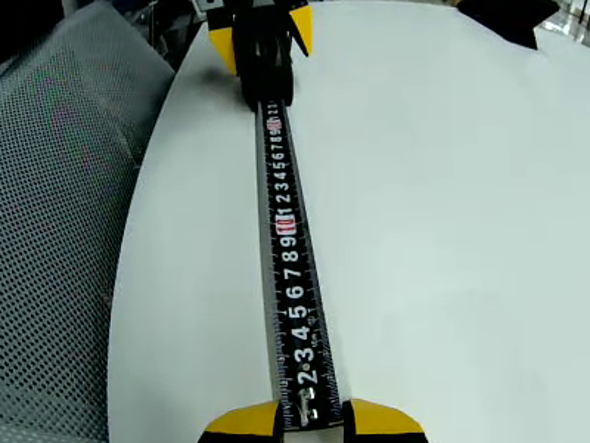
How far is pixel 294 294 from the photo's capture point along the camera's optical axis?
0.143 m

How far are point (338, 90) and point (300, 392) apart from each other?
0.777 ft

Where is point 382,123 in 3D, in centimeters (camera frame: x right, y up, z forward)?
(6.6, 7.6, 22.5)

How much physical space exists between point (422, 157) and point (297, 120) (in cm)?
9.9

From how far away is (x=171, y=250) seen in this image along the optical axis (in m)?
0.177

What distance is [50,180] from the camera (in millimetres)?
173

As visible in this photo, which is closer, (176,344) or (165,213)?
(176,344)

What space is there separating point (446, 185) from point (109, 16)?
0.421 meters

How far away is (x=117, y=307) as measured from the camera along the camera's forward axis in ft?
0.518

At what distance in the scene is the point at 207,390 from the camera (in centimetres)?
12.8

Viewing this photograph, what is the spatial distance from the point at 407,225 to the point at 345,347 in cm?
7.8

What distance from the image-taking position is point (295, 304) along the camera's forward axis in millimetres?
140

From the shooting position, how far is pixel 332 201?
0.606ft

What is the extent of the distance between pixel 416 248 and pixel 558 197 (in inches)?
5.25

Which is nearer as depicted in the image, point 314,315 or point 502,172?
point 314,315

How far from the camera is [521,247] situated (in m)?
0.153

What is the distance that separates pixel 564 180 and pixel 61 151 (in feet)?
1.288

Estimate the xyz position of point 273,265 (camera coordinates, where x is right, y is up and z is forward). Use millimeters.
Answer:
(-11, -22, 154)

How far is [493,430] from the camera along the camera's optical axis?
0.326ft

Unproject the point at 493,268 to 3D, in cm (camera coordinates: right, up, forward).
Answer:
(11.0, -2.4, 14.8)

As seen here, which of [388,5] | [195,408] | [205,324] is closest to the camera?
[195,408]

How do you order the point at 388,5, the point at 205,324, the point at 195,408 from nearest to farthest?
the point at 195,408
the point at 205,324
the point at 388,5

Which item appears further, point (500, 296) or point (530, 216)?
point (530, 216)
